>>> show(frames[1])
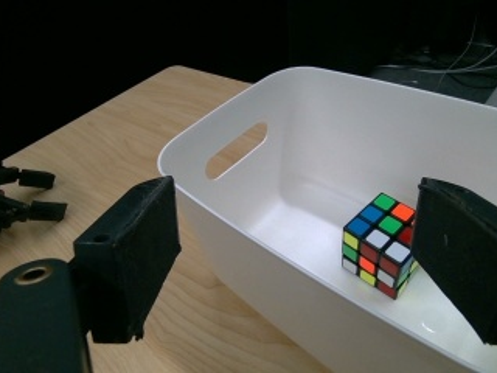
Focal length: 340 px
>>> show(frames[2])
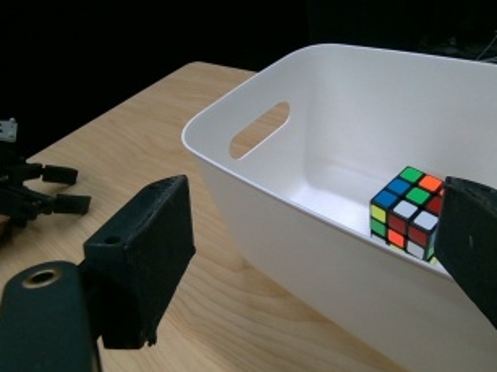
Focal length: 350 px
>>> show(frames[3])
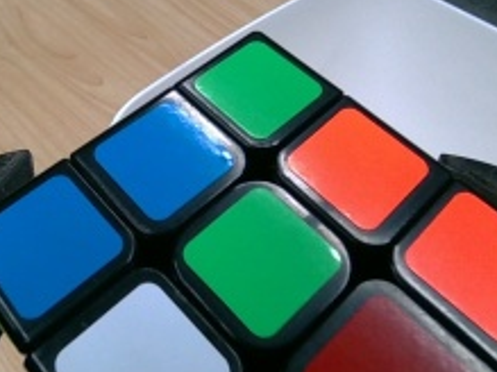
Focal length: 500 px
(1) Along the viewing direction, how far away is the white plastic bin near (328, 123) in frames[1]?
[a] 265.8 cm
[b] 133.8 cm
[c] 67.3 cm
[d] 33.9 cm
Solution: [d]
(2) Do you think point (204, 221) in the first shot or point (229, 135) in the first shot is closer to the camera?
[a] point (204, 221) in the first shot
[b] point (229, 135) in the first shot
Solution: [a]
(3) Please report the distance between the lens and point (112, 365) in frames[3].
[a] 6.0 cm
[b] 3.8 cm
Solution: [a]
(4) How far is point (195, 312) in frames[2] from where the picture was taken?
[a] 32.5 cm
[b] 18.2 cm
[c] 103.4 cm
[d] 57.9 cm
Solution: [a]
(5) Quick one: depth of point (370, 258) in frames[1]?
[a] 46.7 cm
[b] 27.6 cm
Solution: [b]
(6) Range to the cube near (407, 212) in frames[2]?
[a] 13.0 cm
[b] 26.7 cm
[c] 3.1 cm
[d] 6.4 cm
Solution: [b]
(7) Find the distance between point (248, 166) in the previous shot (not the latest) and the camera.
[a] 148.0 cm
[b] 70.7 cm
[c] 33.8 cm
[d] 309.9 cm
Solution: [c]
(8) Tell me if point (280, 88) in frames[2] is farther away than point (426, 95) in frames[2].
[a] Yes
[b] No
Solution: [a]
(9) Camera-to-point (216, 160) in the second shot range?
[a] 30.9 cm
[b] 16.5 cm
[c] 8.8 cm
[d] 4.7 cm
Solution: [a]
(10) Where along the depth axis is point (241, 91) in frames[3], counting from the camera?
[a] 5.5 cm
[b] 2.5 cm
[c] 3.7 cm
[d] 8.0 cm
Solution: [d]
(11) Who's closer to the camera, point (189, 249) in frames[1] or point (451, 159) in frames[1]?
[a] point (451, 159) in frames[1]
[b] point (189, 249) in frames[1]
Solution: [a]
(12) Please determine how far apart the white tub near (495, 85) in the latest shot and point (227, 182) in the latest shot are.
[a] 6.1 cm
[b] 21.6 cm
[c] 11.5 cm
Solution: [b]
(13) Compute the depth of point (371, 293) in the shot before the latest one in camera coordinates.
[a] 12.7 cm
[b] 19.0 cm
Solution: [b]
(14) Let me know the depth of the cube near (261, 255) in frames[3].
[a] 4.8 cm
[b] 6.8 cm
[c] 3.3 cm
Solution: [b]
